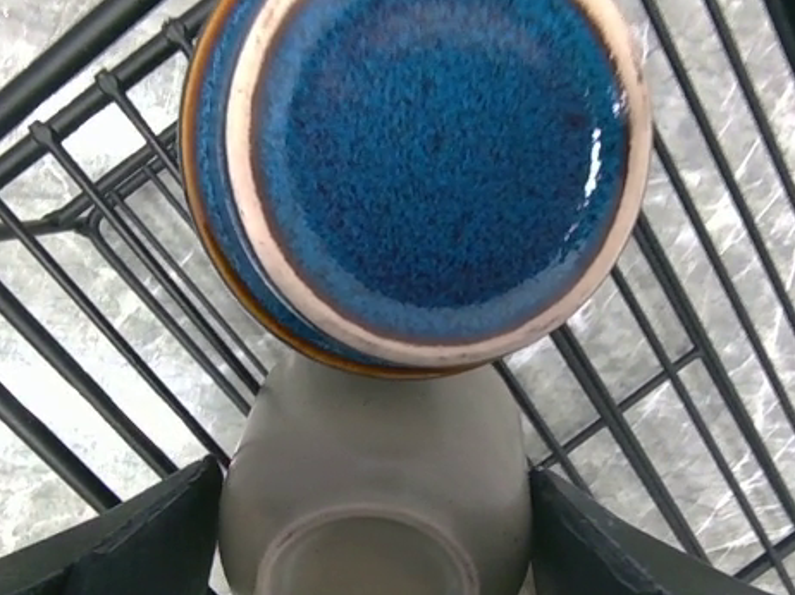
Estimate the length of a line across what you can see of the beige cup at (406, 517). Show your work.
Physical span ~ 5.7 cm
Edges: (221, 513), (531, 520)
Span in pixels = sqrt((531 - 221)**2 + (520 - 513)**2) = 310 px
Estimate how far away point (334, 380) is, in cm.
13.1
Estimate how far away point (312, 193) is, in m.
0.08
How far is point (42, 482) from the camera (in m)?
0.30
